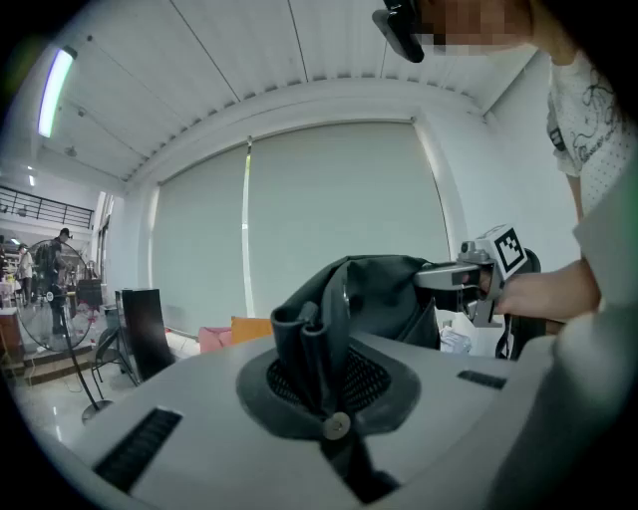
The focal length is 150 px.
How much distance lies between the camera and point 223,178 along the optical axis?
53.30 inches

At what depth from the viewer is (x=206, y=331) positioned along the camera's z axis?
0.702m

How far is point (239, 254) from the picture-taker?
4.166 ft

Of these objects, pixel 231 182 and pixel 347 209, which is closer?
pixel 347 209

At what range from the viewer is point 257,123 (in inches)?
46.78

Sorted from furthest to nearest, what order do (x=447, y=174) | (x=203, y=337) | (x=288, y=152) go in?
1. (x=288, y=152)
2. (x=447, y=174)
3. (x=203, y=337)

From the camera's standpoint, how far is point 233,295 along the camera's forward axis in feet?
4.129

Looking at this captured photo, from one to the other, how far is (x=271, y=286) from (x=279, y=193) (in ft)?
2.651

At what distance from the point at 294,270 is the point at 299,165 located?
0.933 metres

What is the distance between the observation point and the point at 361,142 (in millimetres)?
1183

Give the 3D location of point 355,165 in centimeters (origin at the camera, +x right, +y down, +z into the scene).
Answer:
(30.1, -75.6, 117.9)

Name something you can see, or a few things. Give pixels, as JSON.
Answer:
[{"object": "backpack", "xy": [384, 298]}, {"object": "folded black strap", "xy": [310, 345]}]

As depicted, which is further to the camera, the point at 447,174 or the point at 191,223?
the point at 191,223

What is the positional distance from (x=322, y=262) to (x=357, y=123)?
1418mm

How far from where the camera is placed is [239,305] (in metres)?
1.245

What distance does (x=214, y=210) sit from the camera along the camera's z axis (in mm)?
1342

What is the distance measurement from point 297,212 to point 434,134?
4.763 feet

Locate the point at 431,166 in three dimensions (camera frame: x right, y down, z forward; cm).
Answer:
(102.0, -79.8, 109.2)
